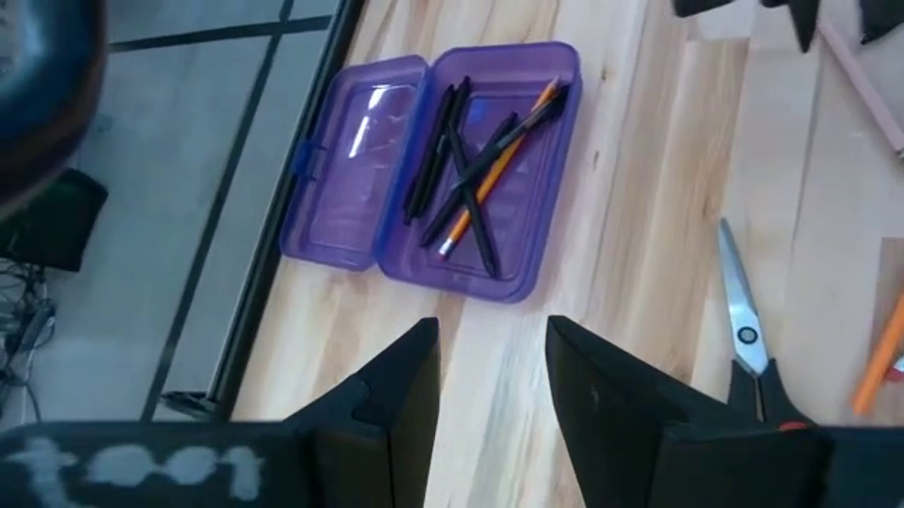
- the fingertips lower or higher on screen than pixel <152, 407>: higher
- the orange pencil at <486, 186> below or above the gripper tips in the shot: above
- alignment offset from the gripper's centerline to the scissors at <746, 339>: 17.5 cm right, 9.2 cm down
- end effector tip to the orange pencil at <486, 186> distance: 29.5 cm
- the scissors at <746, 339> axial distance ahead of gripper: 15.8 cm
